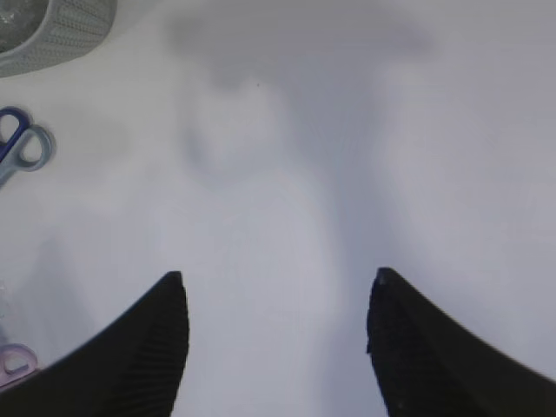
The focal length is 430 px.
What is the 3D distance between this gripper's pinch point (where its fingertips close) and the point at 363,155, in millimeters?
200

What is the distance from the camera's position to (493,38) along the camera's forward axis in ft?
0.936

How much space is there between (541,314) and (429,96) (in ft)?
0.581

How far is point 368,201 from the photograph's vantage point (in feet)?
1.014

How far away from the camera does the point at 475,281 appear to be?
311mm

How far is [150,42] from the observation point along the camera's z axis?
12.01 inches

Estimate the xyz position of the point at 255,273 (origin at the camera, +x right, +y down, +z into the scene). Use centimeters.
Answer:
(-1.8, 6.2, 32.5)

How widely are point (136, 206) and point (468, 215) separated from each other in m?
0.244

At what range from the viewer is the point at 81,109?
1.040 feet

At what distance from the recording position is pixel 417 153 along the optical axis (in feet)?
0.988

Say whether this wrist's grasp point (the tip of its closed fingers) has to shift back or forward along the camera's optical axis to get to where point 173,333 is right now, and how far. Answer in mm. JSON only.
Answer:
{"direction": "back", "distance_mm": 18}

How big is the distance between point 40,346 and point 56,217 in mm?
110

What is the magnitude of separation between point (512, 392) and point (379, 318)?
0.149 feet

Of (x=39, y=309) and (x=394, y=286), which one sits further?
(x=39, y=309)

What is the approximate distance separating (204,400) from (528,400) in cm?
32.8

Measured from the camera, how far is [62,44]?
0.253m

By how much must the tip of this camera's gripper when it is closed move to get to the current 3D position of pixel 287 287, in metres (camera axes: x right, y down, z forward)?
(0.007, 0.047, 0.203)

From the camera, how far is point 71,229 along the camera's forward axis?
333 millimetres

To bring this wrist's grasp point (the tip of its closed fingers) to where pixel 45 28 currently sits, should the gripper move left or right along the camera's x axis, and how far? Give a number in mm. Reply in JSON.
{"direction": "left", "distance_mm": 118}

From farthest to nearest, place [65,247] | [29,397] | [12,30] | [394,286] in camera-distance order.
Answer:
[65,247] → [12,30] → [394,286] → [29,397]

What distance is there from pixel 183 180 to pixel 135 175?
0.037 m

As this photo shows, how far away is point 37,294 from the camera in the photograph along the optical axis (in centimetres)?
34.4

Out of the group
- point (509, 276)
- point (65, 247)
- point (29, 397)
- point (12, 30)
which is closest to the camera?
point (29, 397)

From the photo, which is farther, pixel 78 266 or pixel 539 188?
pixel 78 266

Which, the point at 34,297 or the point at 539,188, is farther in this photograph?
the point at 34,297

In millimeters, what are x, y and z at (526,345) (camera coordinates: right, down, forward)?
(181, 112, 315)

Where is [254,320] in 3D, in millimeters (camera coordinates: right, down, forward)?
(-20, 99, 330)
